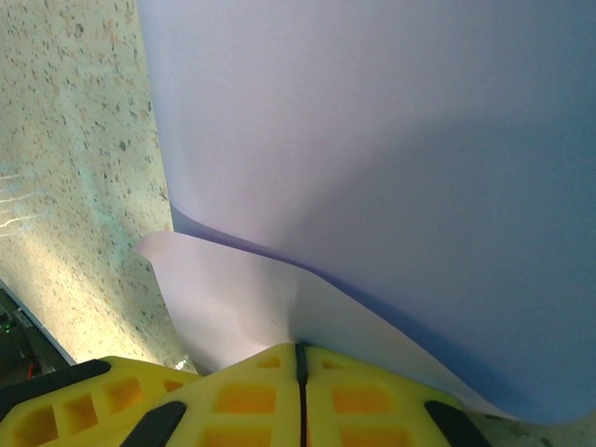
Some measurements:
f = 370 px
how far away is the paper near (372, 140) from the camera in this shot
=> approximately 6.1 cm
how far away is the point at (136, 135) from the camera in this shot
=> approximately 11.1 cm
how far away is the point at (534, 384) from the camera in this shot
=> approximately 5.7 cm
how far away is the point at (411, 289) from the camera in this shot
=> approximately 6.6 cm
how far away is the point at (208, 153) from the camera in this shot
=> approximately 9.1 cm
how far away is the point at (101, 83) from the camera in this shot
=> approximately 11.4 cm
